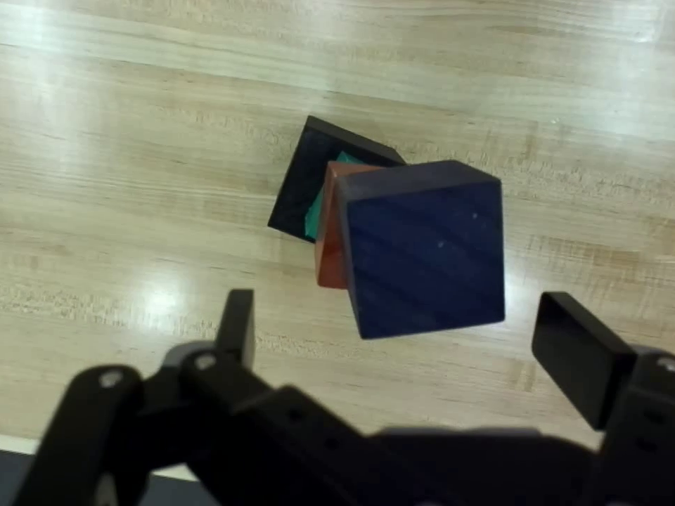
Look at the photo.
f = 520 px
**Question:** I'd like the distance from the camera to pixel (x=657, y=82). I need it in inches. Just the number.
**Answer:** 14.0

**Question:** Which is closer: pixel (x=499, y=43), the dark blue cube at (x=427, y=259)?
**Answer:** dark blue cube at (x=427, y=259)

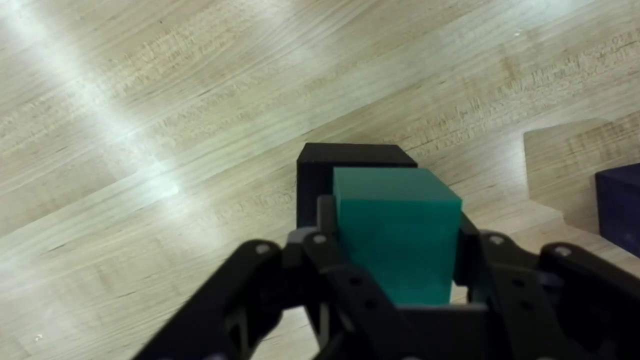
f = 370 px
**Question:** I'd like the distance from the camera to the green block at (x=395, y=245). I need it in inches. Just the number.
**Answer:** 5.5

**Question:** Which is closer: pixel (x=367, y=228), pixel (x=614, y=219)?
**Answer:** pixel (x=367, y=228)

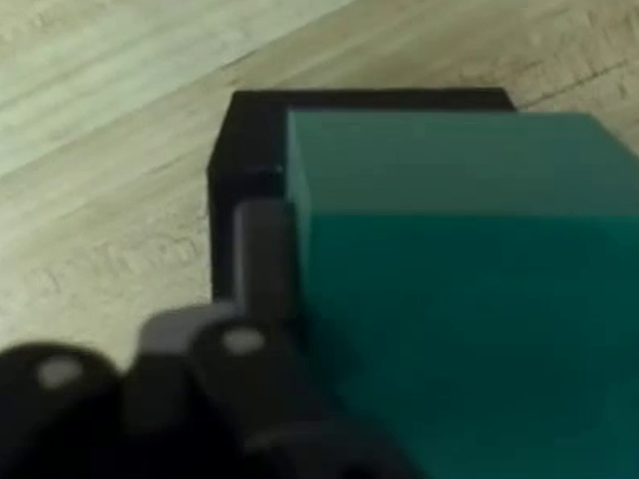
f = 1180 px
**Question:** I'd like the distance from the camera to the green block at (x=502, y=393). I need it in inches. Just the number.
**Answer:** 5.5

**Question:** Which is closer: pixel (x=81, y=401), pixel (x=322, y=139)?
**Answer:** pixel (x=81, y=401)

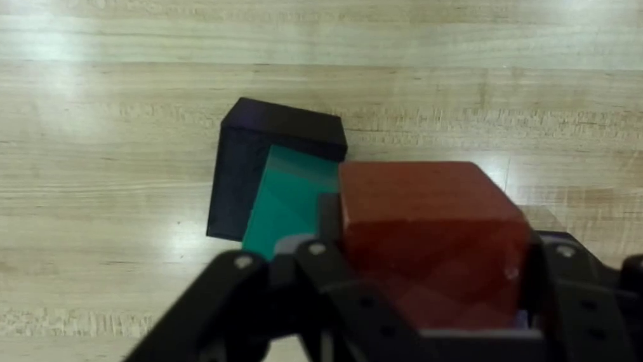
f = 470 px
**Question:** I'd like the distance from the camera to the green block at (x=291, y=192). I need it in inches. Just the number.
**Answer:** 7.9

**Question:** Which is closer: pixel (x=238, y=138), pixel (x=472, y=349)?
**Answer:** pixel (x=472, y=349)

